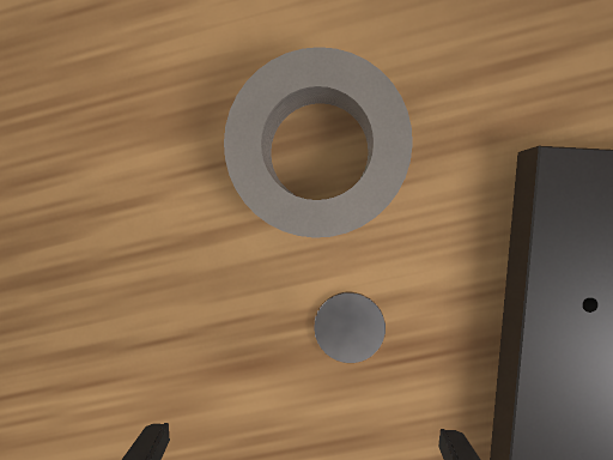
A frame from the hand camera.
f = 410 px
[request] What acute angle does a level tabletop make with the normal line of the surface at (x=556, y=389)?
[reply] 90°
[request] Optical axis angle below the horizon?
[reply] 85°
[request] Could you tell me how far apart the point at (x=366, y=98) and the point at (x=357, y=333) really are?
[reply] 7 cm
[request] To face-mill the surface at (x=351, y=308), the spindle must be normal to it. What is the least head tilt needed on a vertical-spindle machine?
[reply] 0°
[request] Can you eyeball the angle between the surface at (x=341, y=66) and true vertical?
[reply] 90°
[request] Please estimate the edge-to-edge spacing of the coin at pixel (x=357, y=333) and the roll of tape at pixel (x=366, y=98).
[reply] 2 cm
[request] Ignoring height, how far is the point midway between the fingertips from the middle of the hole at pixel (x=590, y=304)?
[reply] 9 cm
